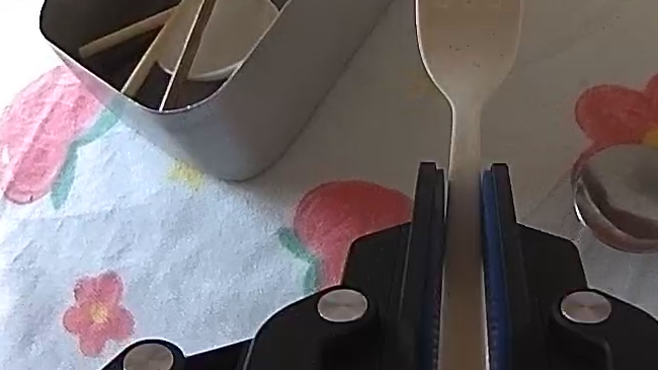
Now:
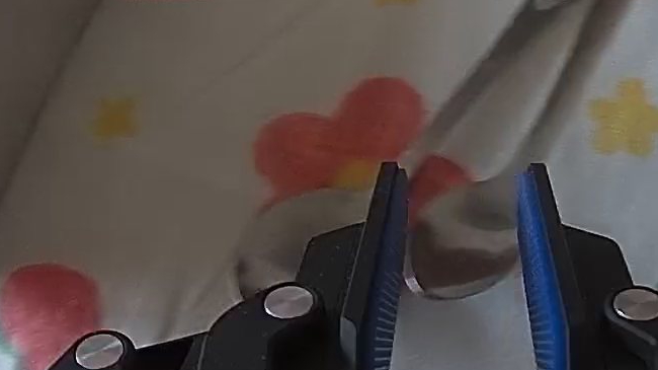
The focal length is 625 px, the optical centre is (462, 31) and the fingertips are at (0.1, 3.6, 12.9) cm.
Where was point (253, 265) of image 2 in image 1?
[608, 187]
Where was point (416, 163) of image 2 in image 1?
out of view
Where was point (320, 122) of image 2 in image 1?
[631, 94]
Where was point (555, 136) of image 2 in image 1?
out of view
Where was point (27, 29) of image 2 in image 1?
out of view
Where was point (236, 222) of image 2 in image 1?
[558, 162]
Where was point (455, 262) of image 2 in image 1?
out of view
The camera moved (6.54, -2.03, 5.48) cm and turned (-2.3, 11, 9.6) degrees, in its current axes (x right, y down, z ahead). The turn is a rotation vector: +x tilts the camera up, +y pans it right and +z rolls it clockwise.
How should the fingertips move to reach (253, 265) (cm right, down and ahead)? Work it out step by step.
Same point in image 1: (608, 187)
Lens distortion: too large to triangulate
Estimated depth: about 15.7 cm
Right of the camera: about -5.8 cm
Down from the camera: about 6.4 cm
From the fingertips = (right, down, depth) - fingertips = (-5.8, 6.4, 15.7) - (0.1, 3.6, 12.9) = (-5.9, 2.8, 2.8) cm
If I closed now, would that point be between the fingertips? no
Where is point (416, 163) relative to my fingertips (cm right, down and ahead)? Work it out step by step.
Same point in image 1: out of view, so can't triangulate
Estimated depth: about 18.0 cm
Right of the camera = (x - centre x) * depth / focal length = (416 - 462) * 18.0 / 625 = -1.3 cm
Down from the camera = (y - centre y) * depth / focal length = (163 - 31) * 18.0 / 625 = 3.8 cm
From the fingertips = (right, down, depth) - fingertips = (-1.3, 3.8, 18.0) - (0.1, 3.6, 12.9) = (-1.4, 0.2, 5.1) cm
If I closed now, would that point be between the fingertips? no
